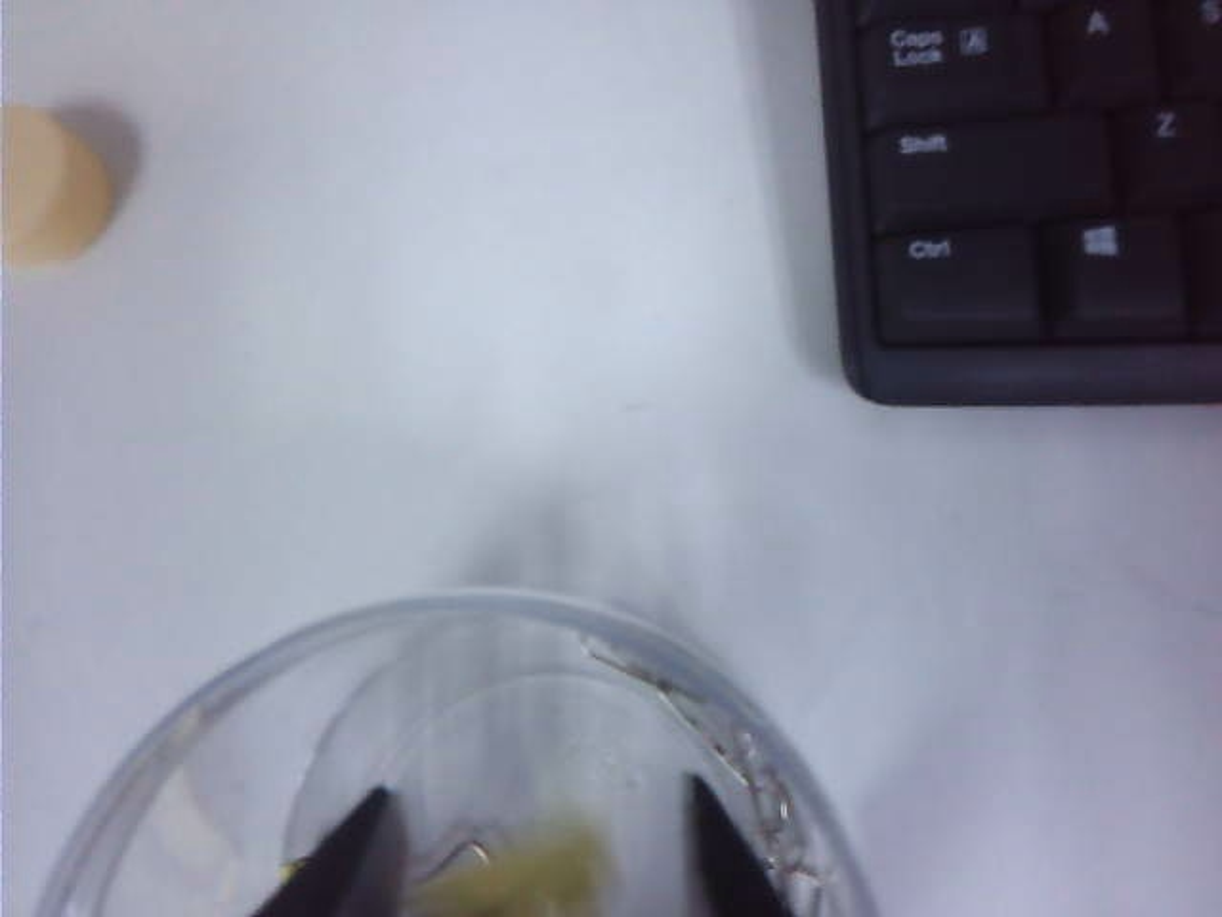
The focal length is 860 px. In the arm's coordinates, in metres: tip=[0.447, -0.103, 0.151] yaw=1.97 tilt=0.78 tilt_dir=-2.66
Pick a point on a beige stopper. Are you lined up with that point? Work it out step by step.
Beige stopper: at (48, 180)
Where the gripper would land if it went straight down: (602, 766)
Gap right in the image ~ -0.121 m
Gap up in the image ~ 0.115 m
Image right, in the arm's axes = (cos(yaw), sin(yaw)) = (cos(1.97), sin(1.97)) = (-0.389, 0.921)
Image up, in the arm's axes = (-sin(yaw), cos(yaw)) = (-0.921, -0.389)
Move = gap right * image right + gap up * image up = -0.121 * (-0.389, 0.921) + 0.115 * (-0.921, -0.389) = (-0.059, -0.156) m
Goal = tip + move = (0.447, -0.103) + (-0.059, -0.156) = (0.388, -0.259) m
Distance to move = sqrt((-0.059)**2 + (-0.156)**2) = 0.167 m
Lined up (within 0.02 m)? 0.167 >= 0.02, so no
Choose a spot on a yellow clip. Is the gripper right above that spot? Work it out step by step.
Yellow clip: at (548, 870)
Where the gripper would land if it went straight down: (602, 766)
Gap right in the image ~ -0.010 m
Gap up in the image ~ -0.018 m
Image right, in the arm's axes = (cos(yaw), sin(yaw)) = (cos(1.97), sin(1.97)) = (-0.389, 0.921)
Image up, in the arm's axes = (-sin(yaw), cos(yaw)) = (-0.921, -0.389)
Move = gap right * image right + gap up * image up = -0.010 * (-0.389, 0.921) + (-0.018) * (-0.921, -0.389) = (0.020, -0.002) m
Goal = tip + move = (0.447, -0.103) + (0.020, -0.002) = (0.467, -0.105) m
Distance to move = sqrt(0.020**2 + (-0.002)**2) = 0.02010 m
Lined up (within 0.02 m)? 0.02010 >= 0.02, so no
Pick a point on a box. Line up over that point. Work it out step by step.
Box: at (170, 736)
Where the gripper would land if it went straight down: (602, 766)
Gap right in the image ~ -0.083 m
Gap up in the image ~ 0.004 m
Image right, in the arm's axes = (cos(yaw), sin(yaw)) = (cos(1.97), sin(1.97)) = (-0.389, 0.921)
Image up, in the arm's axes = (-sin(yaw), cos(yaw)) = (-0.921, -0.389)
Move = gap right * image right + gap up * image up = -0.083 * (-0.389, 0.921) + 0.004 * (-0.921, -0.389) = (0.029, -0.078) m
Goal = tip + move = (0.447, -0.103) + (0.029, -0.078) = (0.476, -0.181) m
Distance to move = sqrt(0.029**2 + (-0.078)**2) = 0.083 m
Lined up before moving (within 0.02 m)? 0.083 >= 0.02, so no
